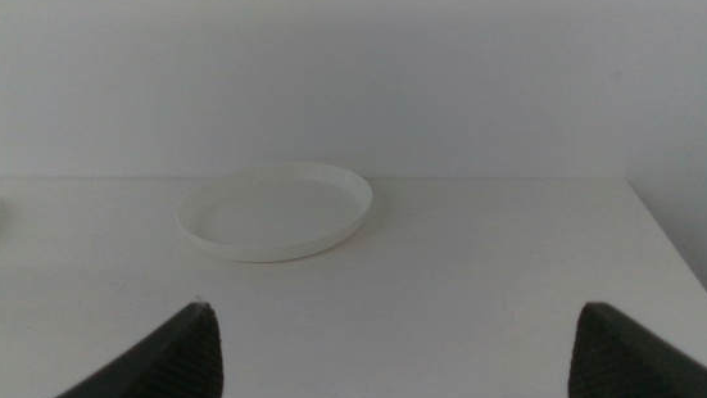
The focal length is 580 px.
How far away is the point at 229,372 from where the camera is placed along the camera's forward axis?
37.5 centimetres

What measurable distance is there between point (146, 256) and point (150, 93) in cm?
20.3

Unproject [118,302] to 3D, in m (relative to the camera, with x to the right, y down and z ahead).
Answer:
(-0.181, 0.080, 0.451)

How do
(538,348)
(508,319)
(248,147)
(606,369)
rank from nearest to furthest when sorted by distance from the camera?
(606,369) < (538,348) < (508,319) < (248,147)

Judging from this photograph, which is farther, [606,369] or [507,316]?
[507,316]

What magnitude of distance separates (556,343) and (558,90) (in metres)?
0.296

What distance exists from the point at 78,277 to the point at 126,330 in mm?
99

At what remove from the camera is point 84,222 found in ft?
1.893

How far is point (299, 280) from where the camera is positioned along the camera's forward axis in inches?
18.59

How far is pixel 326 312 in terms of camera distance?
430 mm

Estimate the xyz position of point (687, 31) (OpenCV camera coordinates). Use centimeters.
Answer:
(32.0, -16.1, 55.6)

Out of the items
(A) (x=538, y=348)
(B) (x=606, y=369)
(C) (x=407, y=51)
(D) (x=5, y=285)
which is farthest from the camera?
(C) (x=407, y=51)

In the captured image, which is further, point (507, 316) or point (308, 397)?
point (507, 316)

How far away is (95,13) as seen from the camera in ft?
1.953

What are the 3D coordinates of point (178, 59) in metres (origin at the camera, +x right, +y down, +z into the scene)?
(-0.183, -0.146, 0.609)

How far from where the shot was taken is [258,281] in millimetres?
472

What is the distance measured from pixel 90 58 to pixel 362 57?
0.288 meters

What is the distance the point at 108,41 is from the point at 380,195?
32.6 cm

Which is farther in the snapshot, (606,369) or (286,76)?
(286,76)

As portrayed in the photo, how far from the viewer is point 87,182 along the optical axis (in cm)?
67.0

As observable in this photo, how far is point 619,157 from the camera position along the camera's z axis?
614 millimetres

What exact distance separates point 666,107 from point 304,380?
46.1cm

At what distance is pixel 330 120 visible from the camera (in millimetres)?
624
